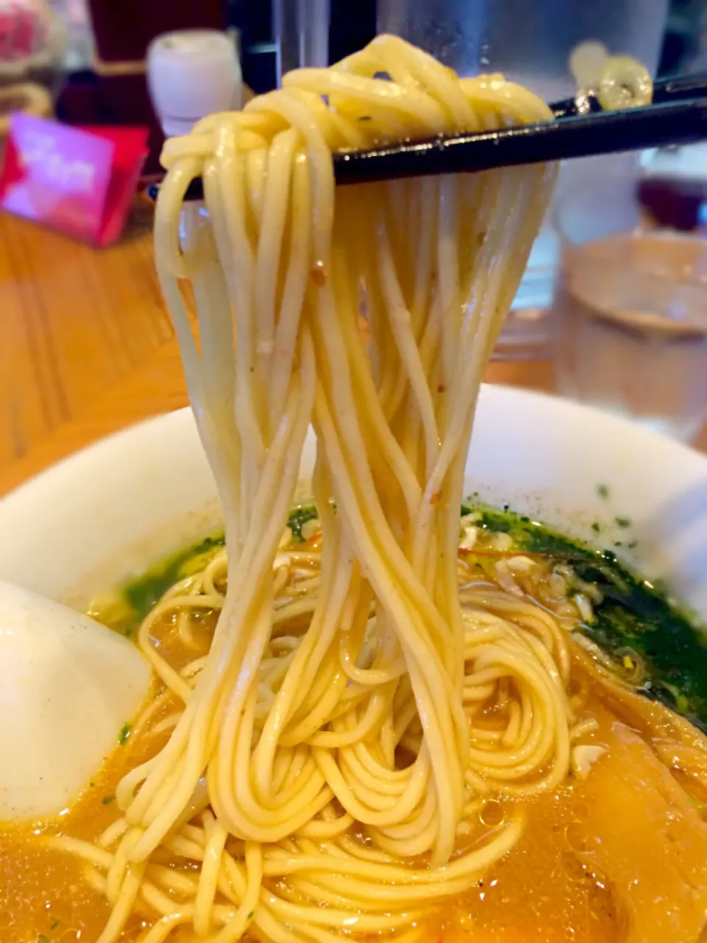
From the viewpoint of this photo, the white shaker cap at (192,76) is 59.4 centimeters away.
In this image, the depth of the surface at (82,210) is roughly 63.2 centimeters.
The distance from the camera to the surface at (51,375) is 54.4 centimeters.
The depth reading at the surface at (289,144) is 32.8 centimeters.
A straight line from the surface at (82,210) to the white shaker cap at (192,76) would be 9.4 centimeters long.
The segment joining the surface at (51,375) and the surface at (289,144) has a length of 25.2 centimeters.
